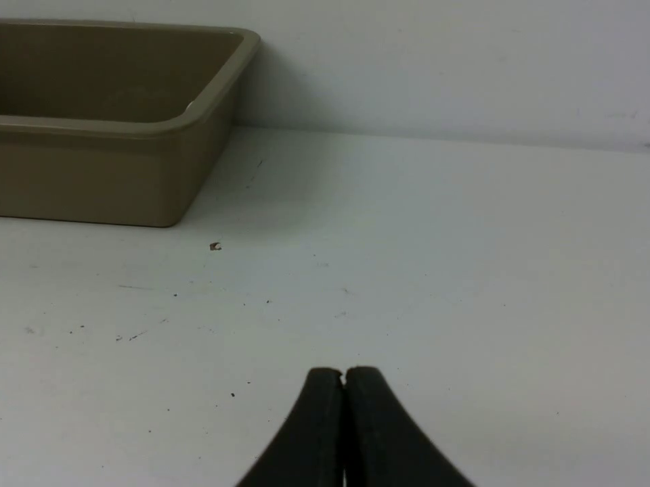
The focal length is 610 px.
Operator: What depth would a depth sensor at the camera report for the point at (x=560, y=22)? Use centimeters. Number only.
Robot: 51.2
Operator: Let me know the depth of the point at (x=145, y=347). Use centimeters. Number only.
Robot: 34.9
Operator: What's the depth to the point at (x=49, y=450)? Use centimeters. Number only.
Robot: 29.1
